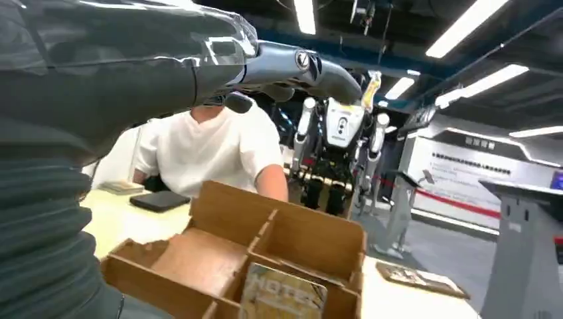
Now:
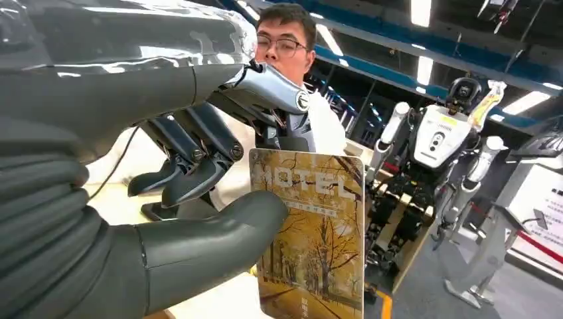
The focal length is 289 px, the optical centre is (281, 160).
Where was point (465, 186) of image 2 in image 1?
[370, 157]
